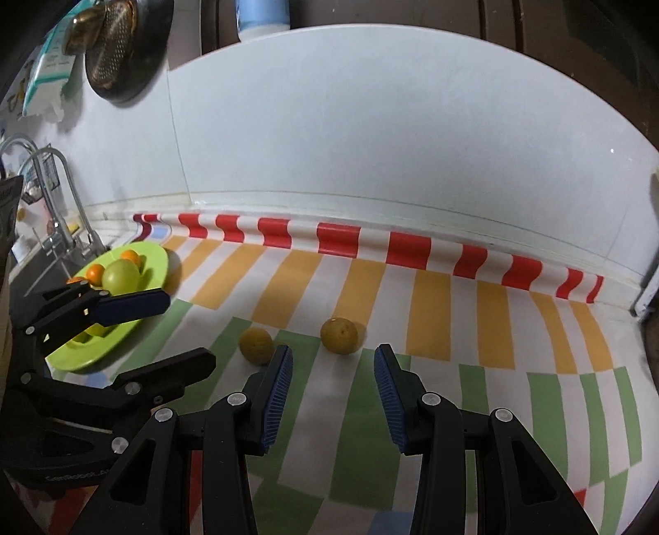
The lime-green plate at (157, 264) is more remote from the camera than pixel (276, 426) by eighteen centimetres.
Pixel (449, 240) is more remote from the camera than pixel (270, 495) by twelve centimetres.
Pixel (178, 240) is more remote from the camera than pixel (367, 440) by nineteen centimetres.
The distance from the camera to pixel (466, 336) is nineteen centimetres.
